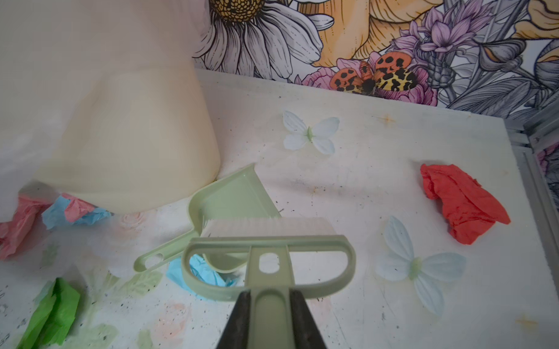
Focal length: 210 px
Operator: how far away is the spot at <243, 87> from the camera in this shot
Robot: Somewhere near 423 mm.
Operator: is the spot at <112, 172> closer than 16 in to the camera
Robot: Yes.
